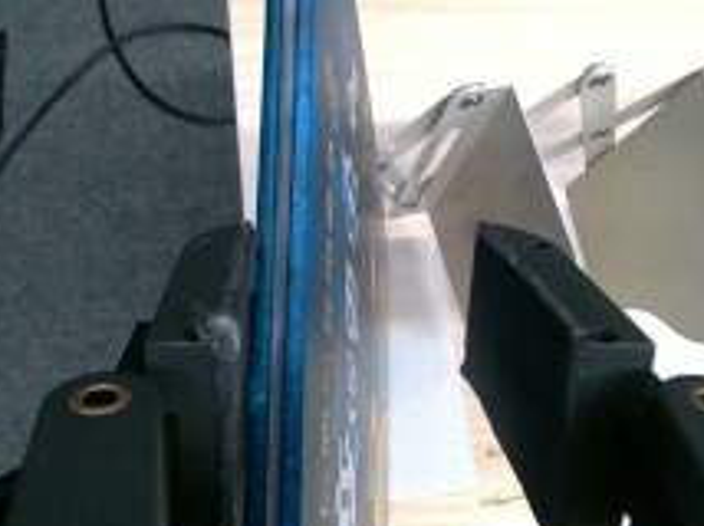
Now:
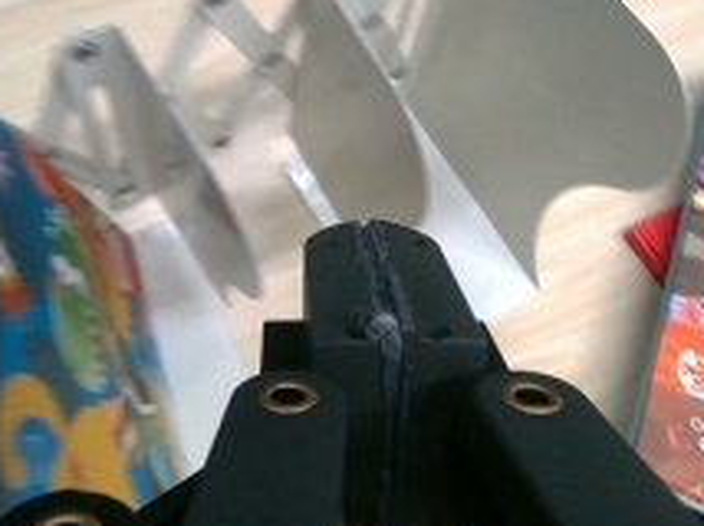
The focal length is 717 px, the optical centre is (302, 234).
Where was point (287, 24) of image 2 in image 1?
[634, 109]
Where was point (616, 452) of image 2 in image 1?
on the gripper
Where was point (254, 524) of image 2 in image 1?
on the gripper
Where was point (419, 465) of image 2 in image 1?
on the gripper
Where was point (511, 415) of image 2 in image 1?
on the gripper
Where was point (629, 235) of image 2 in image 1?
out of view
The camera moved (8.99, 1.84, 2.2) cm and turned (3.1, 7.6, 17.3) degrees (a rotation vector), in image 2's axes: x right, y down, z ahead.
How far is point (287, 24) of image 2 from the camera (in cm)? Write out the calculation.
Same point in image 1: (634, 109)
Lens distortion: small
With the camera's turn undone = (634, 109) rotated by (-3.1, -7.6, -17.3) degrees = (480, 79)
Shift in x = 480 - 287 = 193 px
Pixels from centre = 480 - 302 = 178 px
Depth = (focal length * move right - pixels from centre * move ahead) / shift = (717 * 8.99 - 178 * 2.2) / 193 = (6445.83 - 391.6) / 193 = 6054.23 / 193 = 31.4 cm
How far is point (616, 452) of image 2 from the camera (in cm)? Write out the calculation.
Same point in image 1: it moves with the camera, so can't triangulate
Depth: about 6.3 cm
